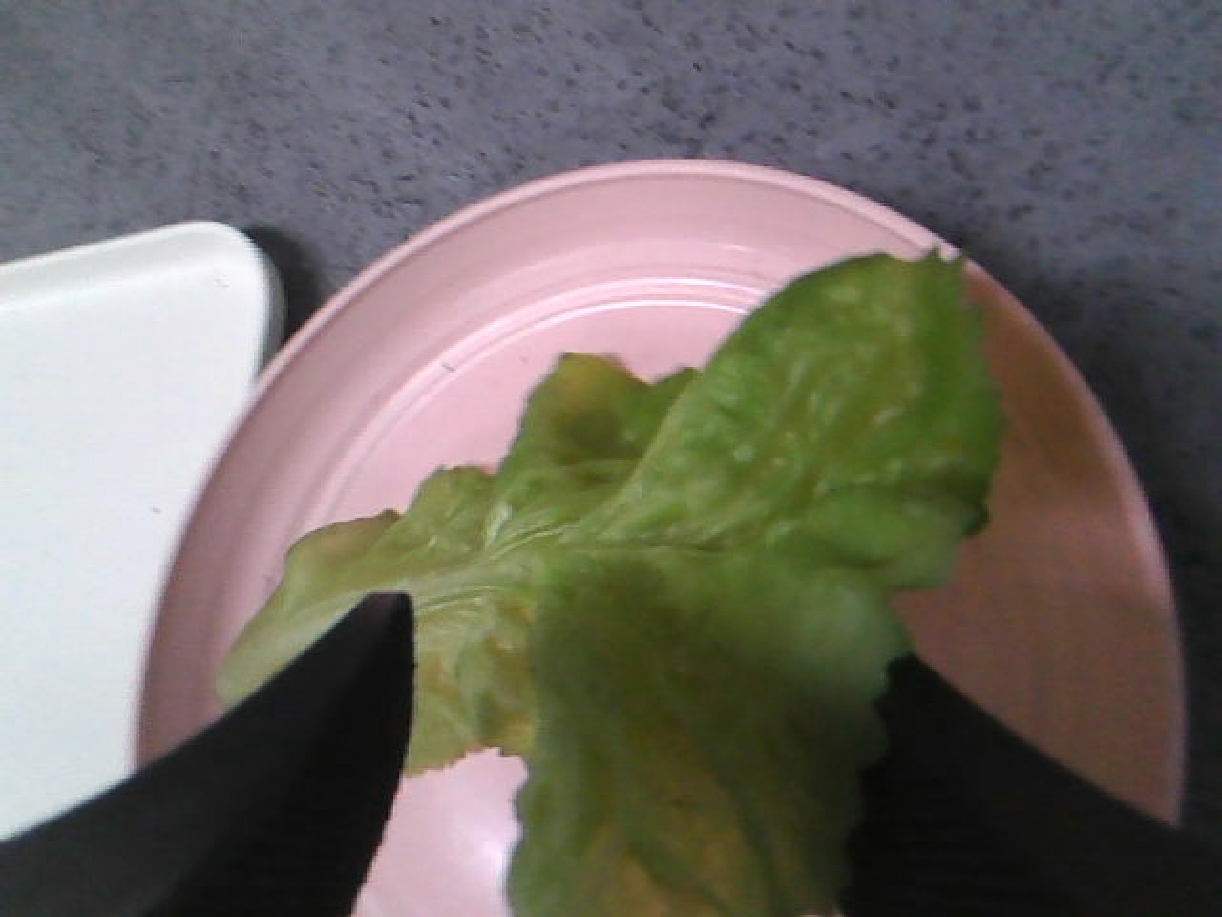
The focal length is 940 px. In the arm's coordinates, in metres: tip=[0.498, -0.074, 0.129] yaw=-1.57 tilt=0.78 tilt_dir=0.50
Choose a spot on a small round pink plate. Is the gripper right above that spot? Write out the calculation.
Small round pink plate: at (634, 262)
Where the gripper would land: (610, 666)
Offset right in the picture ~ -0.020 m (as if seen from straight overhead; perspective puts the point's pixel right of the landing spot)
Offset up in the picture ~ 0.086 m
Picture right, in the arm's axes = (cos(yaw), sin(yaw)) = (cos(-1.57), sin(-1.57)) = (0.001, -1.000)
Picture up, in the arm's axes = (-sin(yaw), cos(yaw)) = (1.000, 0.001)
Move = offset right * picture right + offset up * picture up = -0.020 * (0.001, -1.000) + 0.086 * (1.000, 0.001) = (0.086, 0.020) m
New position = tip + move = (0.498, -0.074) + (0.086, 0.020) = (0.584, -0.054) m
Distance to move = sqrt(0.086**2 + 0.020**2) = 0.088 m
Lined up (within 0.02 m)? 0.088 >= 0.02, so no
